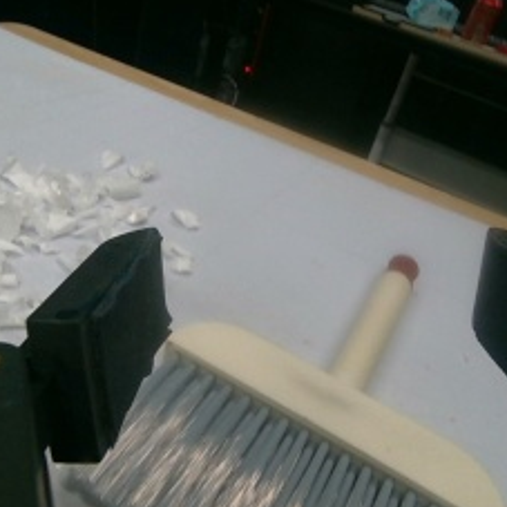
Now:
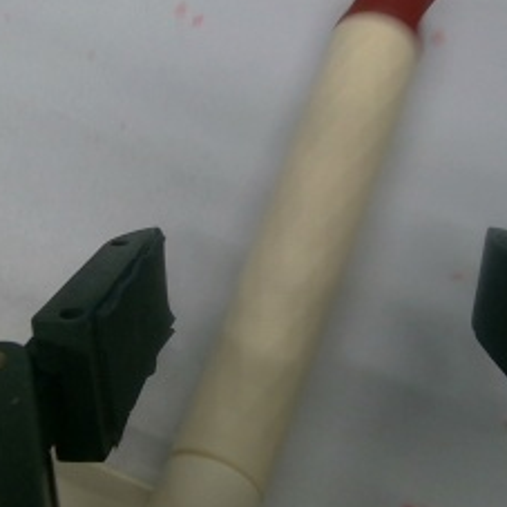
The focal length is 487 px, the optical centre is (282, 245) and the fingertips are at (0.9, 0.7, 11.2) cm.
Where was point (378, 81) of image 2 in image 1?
[395, 292]
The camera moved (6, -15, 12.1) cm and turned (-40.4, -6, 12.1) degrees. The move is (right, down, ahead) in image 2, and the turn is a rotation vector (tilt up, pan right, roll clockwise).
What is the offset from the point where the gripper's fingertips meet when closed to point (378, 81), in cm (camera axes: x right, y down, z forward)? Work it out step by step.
Same point in image 1: (395, 292)
Lens distortion: small
Corrected for the turn = (395, 292) rotated by (40.4, 6, -12.1) degrees = (452, -141)
Parallax in y = -141 − 81 = -222 px
Pixels from centre = -141 − 245 = -386 px
Depth = (focal length × move down − pixels from centre × move ahead) ÷ parallax = (487 × (-15) − (-386) × 12.1) ÷ (-222) = (-7305 − (-4670.6)) ÷ (-222) = -2634.4 ÷ (-222) = 11.9 cm
Right of the camera = (x − centre x) × depth ÷ focal length = (378 − 282) × 11.9 ÷ 487 = 2.3 cm
Down from the camera = (y − centre y) × depth ÷ focal length = (81 − 245) × 11.9 ÷ 487 = -4.0 cm
Offset = (right, down, depth) − fingertips = (2.3, -4.0, 11.9) − (0.9, 0.7, 11.2) = (1.4, -4.7, 0.7) cm
Between the fingers? no
